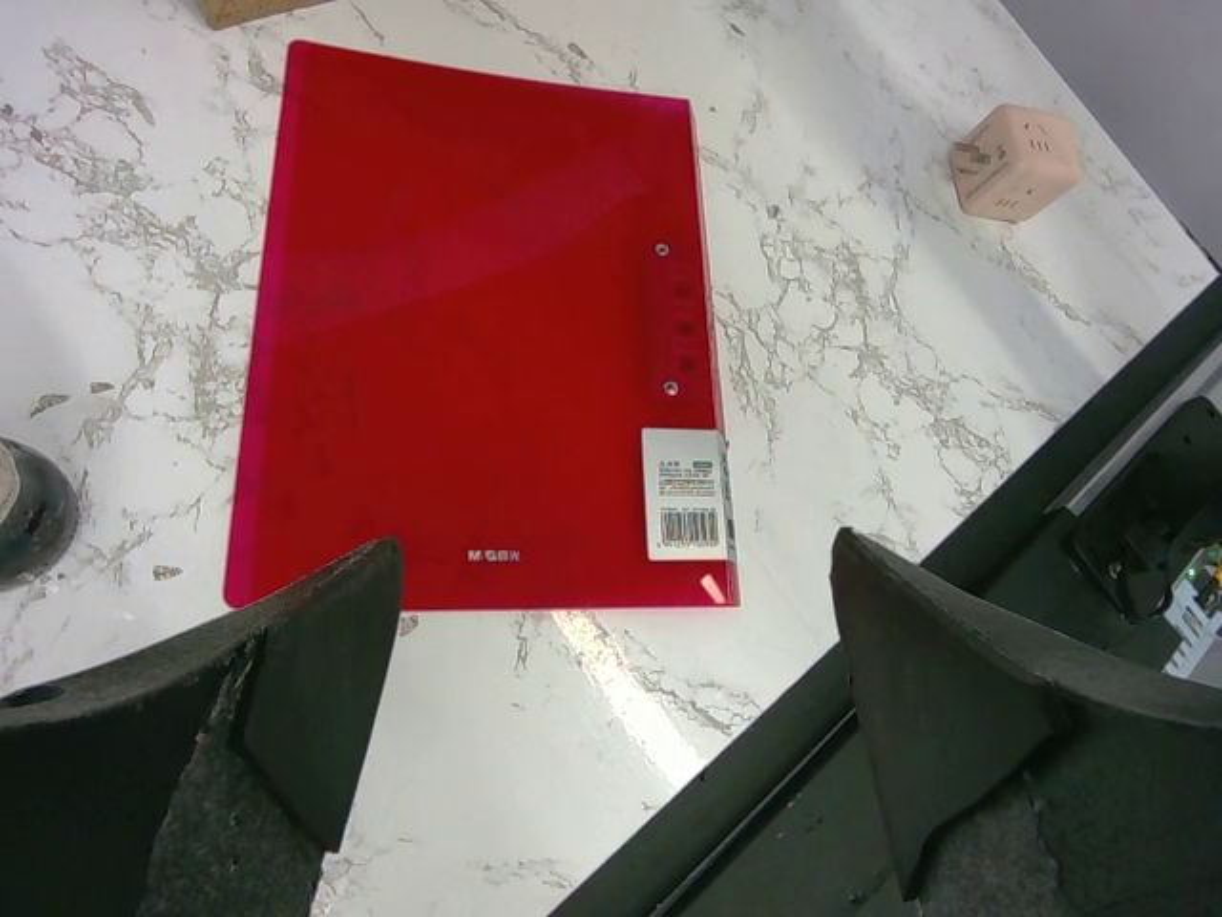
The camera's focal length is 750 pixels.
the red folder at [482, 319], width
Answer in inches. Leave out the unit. 9.4
